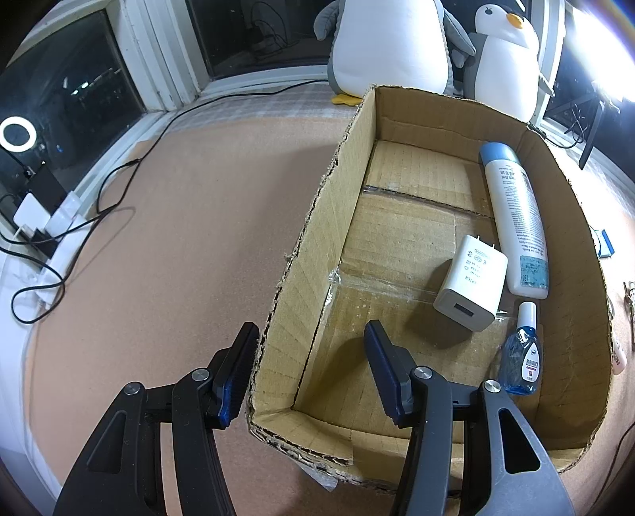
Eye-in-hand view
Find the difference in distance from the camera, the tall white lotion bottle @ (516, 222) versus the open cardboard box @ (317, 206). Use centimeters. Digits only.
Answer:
2.3
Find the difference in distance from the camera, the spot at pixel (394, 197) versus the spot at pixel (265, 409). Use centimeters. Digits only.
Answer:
10.1
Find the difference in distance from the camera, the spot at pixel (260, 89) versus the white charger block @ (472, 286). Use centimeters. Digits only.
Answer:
24.8
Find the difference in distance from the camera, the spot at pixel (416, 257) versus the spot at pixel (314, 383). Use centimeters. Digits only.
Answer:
3.1
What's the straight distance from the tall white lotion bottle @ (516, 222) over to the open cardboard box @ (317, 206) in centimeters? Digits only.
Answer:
14.1
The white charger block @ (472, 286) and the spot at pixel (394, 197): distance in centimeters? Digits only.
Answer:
9.6
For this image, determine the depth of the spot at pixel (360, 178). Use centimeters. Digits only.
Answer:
17.4
